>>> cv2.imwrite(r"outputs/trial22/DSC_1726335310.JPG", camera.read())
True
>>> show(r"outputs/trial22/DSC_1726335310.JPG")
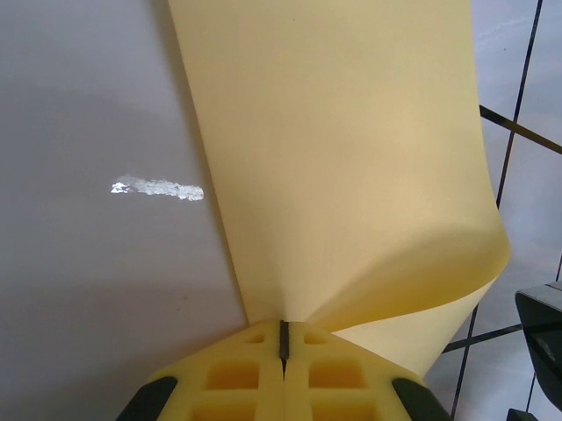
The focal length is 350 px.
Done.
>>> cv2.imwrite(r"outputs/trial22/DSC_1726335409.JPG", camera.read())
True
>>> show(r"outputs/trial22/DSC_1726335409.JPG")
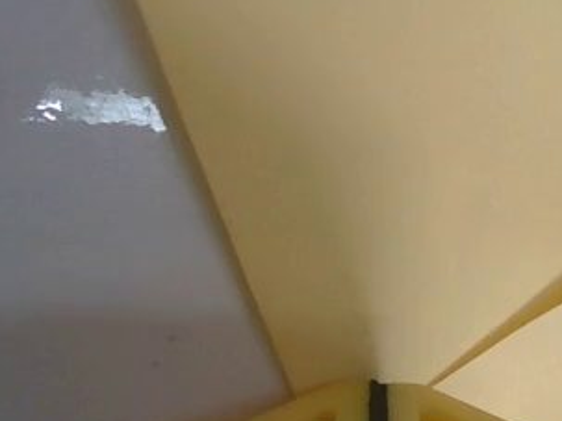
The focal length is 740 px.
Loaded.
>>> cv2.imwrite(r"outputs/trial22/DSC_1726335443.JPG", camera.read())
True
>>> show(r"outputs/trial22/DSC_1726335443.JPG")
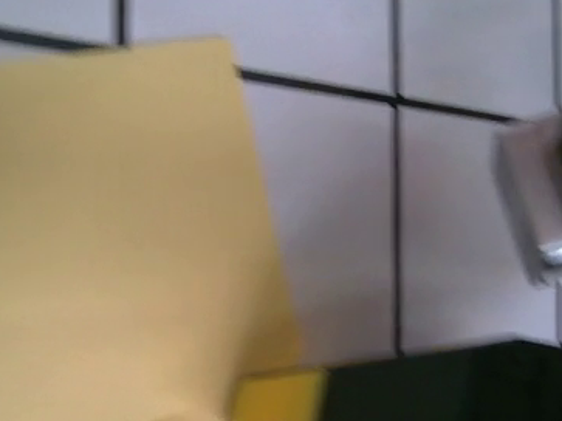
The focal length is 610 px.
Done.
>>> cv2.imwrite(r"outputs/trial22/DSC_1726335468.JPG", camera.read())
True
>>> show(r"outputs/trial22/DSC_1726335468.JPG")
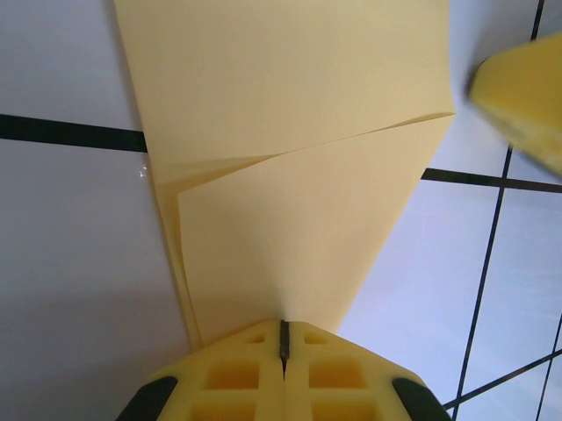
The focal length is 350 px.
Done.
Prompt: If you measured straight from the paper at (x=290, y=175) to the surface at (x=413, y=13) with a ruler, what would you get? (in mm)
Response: approximately 61 millimetres

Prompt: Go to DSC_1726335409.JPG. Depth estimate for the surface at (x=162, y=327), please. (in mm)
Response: approximately 83 millimetres

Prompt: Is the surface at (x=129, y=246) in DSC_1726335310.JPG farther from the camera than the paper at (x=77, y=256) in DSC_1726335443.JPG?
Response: nope

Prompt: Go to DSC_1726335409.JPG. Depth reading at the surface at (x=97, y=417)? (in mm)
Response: approximately 82 millimetres

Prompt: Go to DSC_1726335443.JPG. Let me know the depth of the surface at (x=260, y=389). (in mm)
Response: approximately 167 millimetres

